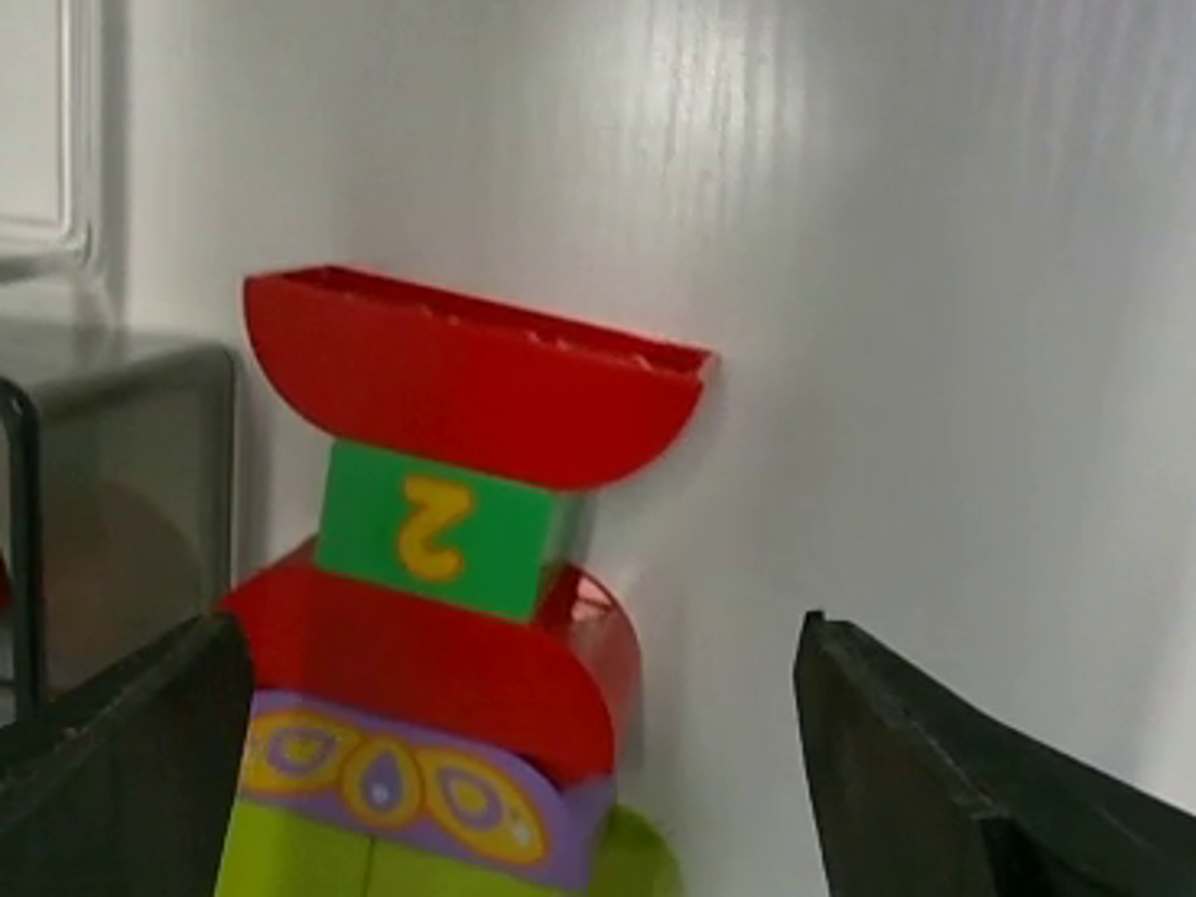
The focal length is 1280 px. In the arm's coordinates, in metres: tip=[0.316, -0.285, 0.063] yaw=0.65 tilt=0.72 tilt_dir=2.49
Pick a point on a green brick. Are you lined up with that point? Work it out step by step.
Green brick: at (427, 528)
Going straight down, the gripper lands at: (608, 552)
Offset right in the picture ≈ -0.019 m
Offset up in the picture ≈ 0.010 m
Picture right, in the arm's axes = (cos(yaw), sin(yaw)) = (cos(0.65), sin(0.65)) = (0.796, 0.605)
Picture up, in the arm's axes = (-sin(yaw), cos(yaw)) = (-0.605, 0.796)
Move = offset right * picture right + offset up * picture up = -0.019 * (0.796, 0.605) + 0.010 * (-0.605, 0.796) = (-0.021, -0.004) m
Target = tip + move = (0.316, -0.285) + (-0.021, -0.004) = (0.295, -0.289) m
Length of the move = sqrt((-0.021)^2 + (-0.004)^2) = 0.021 m
Lined up (within 0.02 m)? 0.021 >= 0.02, so no
